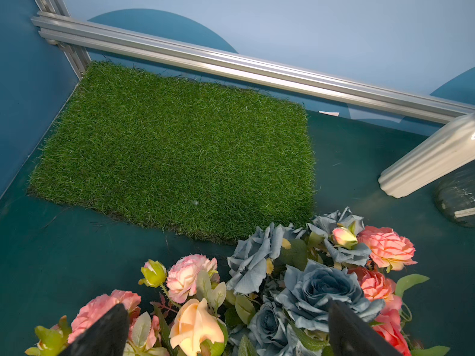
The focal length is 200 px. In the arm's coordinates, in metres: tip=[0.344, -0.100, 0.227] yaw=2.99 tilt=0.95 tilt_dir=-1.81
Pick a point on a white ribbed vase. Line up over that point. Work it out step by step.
White ribbed vase: pixel (453, 154)
Where the gripper would land: (211, 304)
Error right in the picture ≈ 0.331 m
Error up in the picture ≈ 0.173 m
Picture right, in the arm's axes = (cos(yaw), sin(yaw)) = (cos(2.99), sin(2.99)) = (-0.989, 0.151)
Picture up, in the arm's axes = (-sin(yaw), cos(yaw)) = (-0.151, -0.989)
Move = error right * picture right + error up * picture up = 0.331 * (-0.989, 0.151) + 0.173 * (-0.151, -0.989) = (-0.353, -0.121) m
New position = tip + move = (0.344, -0.100) + (-0.353, -0.121) = (-0.009, -0.221) m
Length of the move = sqrt((-0.353)^2 + (-0.121)^2) = 0.373 m
Lined up before moving (within 0.02 m)? 0.373 >= 0.02, so no
